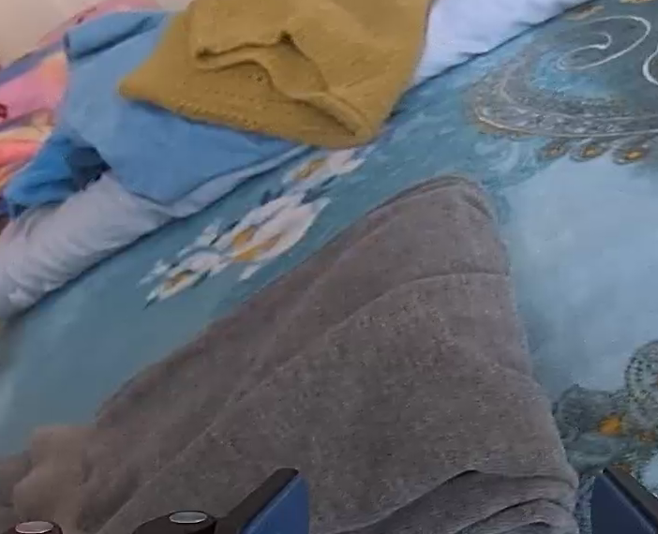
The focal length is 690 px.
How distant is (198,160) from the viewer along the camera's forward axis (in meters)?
0.597

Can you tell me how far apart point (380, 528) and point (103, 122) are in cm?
53.8

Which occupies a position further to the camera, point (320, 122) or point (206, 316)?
point (320, 122)

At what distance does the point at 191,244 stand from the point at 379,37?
0.225m

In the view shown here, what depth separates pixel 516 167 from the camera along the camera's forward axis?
0.373 metres

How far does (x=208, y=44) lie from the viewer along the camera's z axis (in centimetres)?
59.0

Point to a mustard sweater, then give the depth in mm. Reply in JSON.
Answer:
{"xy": [292, 38], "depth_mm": 563}

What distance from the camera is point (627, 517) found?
99 mm

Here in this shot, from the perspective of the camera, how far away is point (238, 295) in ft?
1.489

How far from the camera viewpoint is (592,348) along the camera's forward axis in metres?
0.240

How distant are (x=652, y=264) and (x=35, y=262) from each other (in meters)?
0.586

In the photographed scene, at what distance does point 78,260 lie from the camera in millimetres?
659

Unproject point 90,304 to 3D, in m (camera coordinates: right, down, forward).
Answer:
(-0.218, 0.030, 0.614)

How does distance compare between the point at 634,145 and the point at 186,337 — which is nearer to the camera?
the point at 634,145

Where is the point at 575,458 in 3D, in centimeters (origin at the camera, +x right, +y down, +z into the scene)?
(7.7, 6.1, 20.7)

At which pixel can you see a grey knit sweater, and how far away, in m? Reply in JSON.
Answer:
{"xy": [366, 376], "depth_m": 0.200}

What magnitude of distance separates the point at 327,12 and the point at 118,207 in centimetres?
25.4

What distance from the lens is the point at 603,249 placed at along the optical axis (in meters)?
0.278

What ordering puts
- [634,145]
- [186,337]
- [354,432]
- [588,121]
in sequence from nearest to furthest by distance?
[354,432] → [634,145] → [588,121] → [186,337]
